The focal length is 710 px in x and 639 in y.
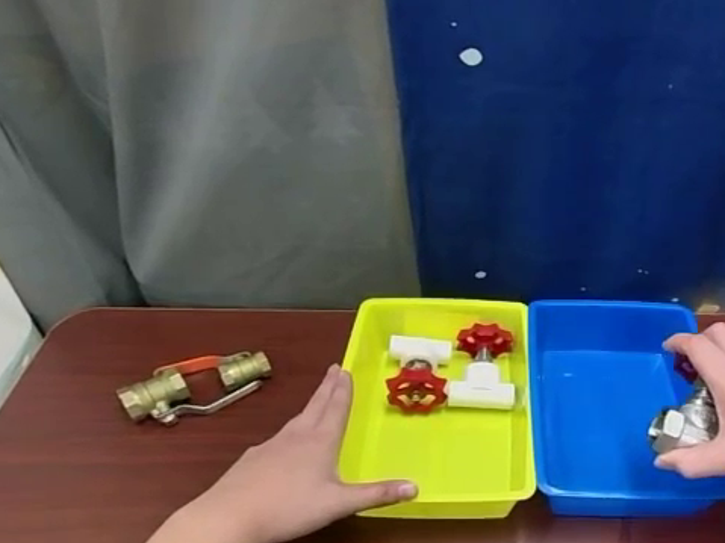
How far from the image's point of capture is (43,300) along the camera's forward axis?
2.795 feet

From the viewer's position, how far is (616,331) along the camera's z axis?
0.705 meters

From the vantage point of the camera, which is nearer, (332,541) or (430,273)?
(332,541)

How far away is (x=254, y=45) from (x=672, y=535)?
23.06 inches

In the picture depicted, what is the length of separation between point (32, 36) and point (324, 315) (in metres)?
0.398

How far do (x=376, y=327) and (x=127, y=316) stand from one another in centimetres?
29.9

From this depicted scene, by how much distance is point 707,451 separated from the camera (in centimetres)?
45.5

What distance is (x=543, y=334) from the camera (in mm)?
698

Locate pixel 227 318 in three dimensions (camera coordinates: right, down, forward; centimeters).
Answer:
(-14.7, 6.1, 86.0)

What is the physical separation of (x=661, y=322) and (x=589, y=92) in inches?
10.78

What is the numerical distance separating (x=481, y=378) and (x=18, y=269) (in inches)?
19.20

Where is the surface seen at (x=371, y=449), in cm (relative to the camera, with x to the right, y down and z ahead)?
(0.9, 18.5, 67.7)

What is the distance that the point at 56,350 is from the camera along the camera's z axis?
0.828 meters

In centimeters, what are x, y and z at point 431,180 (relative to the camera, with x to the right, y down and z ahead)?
(6.8, -9.8, 70.1)

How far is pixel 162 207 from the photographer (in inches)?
31.86

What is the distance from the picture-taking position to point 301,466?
0.566m

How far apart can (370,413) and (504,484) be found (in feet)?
0.511

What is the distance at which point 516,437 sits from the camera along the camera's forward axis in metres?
0.662

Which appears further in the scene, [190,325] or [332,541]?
[190,325]

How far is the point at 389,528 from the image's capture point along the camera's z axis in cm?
61.7
